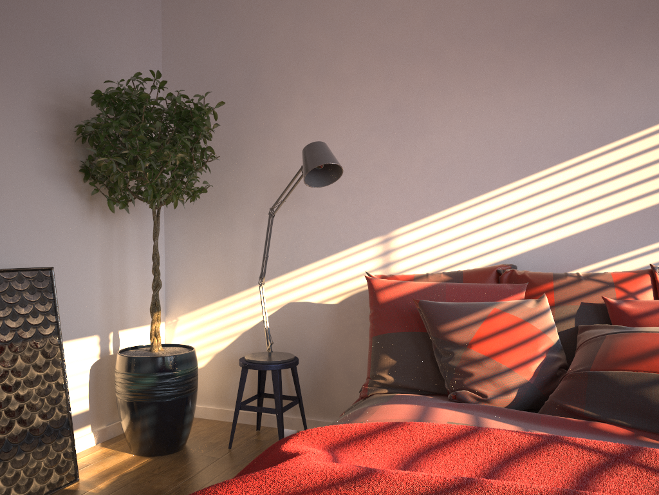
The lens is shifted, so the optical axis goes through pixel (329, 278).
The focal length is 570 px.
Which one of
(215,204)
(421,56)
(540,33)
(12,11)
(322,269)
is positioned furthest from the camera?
(215,204)

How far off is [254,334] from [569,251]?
187cm

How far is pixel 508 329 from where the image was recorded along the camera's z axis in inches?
90.5

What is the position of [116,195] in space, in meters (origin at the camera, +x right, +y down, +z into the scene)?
(-1.11, -0.43, 2.97)

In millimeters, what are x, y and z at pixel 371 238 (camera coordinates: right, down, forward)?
(237, -232, 3247)

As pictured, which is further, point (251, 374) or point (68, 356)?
point (251, 374)

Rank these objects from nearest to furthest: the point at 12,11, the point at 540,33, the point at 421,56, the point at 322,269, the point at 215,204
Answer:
the point at 12,11
the point at 540,33
the point at 421,56
the point at 322,269
the point at 215,204

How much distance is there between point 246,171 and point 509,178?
61.0 inches

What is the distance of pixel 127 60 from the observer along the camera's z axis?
11.1 feet

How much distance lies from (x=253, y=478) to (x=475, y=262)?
81.3 inches

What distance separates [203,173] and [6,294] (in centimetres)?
149

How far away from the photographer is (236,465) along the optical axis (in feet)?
9.55

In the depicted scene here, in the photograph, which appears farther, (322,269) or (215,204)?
(215,204)

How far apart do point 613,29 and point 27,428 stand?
129 inches

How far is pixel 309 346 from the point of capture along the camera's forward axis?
3417 mm

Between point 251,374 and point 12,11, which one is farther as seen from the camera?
point 251,374

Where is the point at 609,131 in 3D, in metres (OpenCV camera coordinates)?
(1.37, -0.72, 2.79)

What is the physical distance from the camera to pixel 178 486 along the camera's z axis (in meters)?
2.64

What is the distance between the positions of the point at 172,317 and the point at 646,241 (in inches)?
110

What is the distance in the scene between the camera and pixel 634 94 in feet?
8.99

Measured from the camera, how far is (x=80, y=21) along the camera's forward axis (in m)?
3.04

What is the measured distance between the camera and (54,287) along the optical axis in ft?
8.83

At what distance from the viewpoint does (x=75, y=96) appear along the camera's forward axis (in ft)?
9.91
